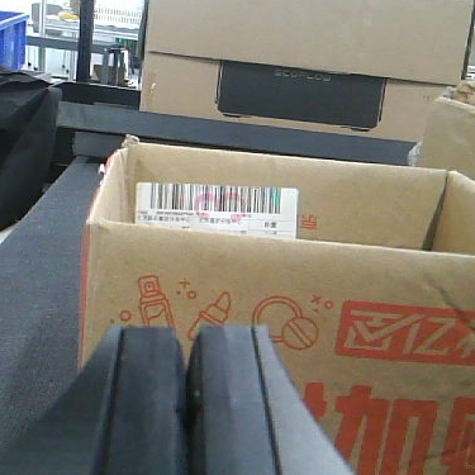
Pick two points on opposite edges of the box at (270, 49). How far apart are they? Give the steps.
Actual size: about 47.1 cm
Opposite edges: (146, 36), (463, 70)
Size in pixels = sqrt((463 - 146)^2 + (70 - 36)^2) = 319 px
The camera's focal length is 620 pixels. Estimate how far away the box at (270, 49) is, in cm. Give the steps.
Distance from the camera = focal length * actual size / size in pixels = 620 * 47.1 / 319 = 91.5 cm
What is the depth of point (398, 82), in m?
0.92
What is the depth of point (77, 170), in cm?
91.7
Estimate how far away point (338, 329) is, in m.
0.24
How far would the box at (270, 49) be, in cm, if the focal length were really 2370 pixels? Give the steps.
Distance from the camera = focal length * actual size / size in pixels = 2370 * 47.1 / 319 = 349.9 cm
